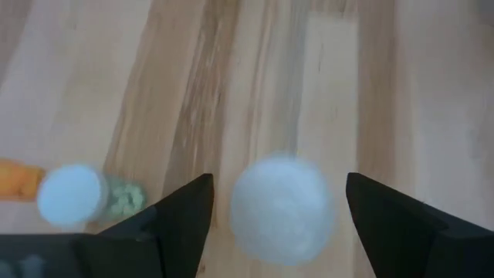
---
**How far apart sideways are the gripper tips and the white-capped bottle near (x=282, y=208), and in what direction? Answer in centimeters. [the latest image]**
Right: 0.3cm.

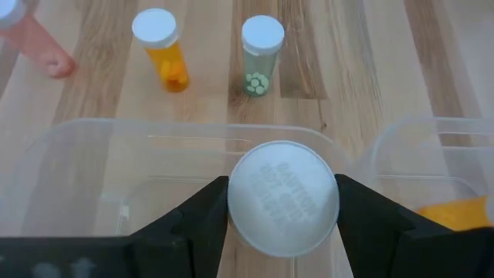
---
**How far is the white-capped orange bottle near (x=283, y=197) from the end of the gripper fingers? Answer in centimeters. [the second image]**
1.6cm.

